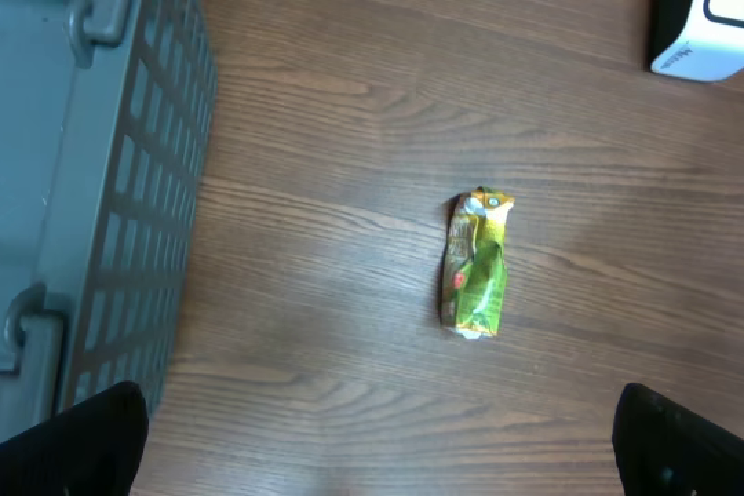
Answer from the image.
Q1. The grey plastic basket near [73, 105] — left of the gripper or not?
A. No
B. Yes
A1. B.

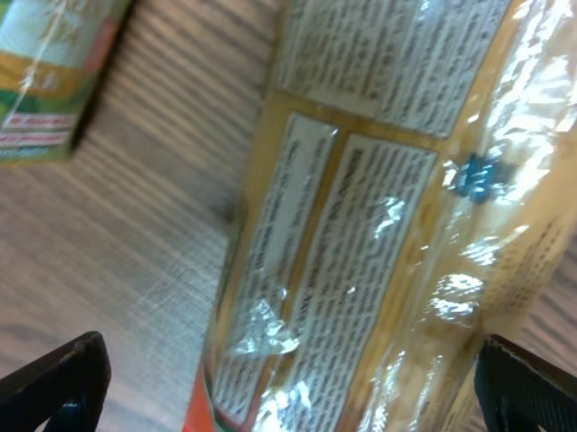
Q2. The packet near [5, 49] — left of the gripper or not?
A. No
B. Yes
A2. B.

